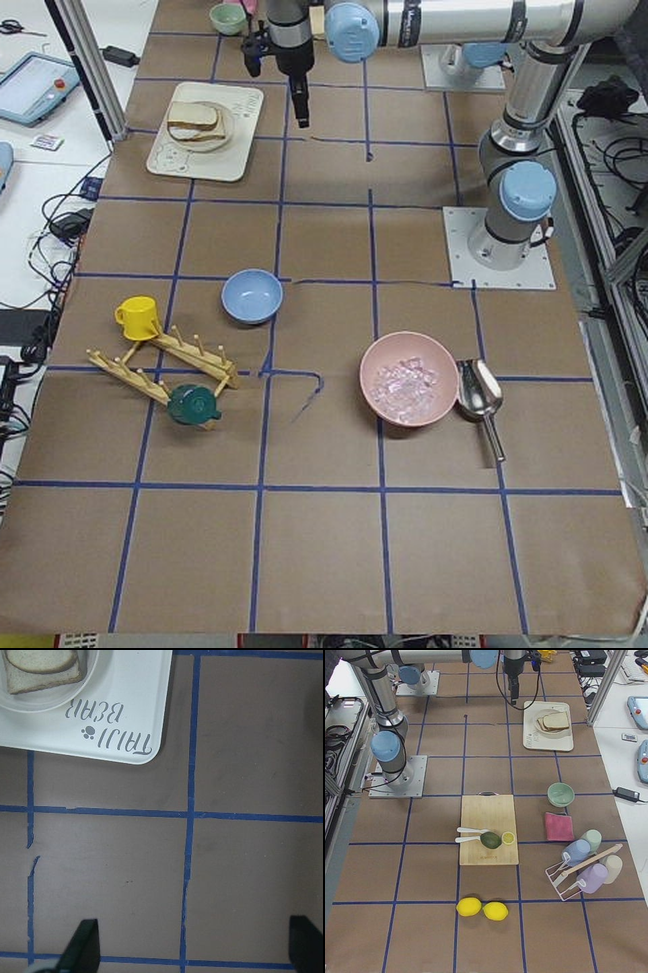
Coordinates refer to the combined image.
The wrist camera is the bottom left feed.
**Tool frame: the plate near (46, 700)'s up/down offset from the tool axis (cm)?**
Up: 19.5 cm

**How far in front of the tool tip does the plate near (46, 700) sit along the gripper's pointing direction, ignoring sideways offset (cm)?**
Approx. 32.4 cm

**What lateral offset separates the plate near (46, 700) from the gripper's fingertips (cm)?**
Left: 19.6 cm

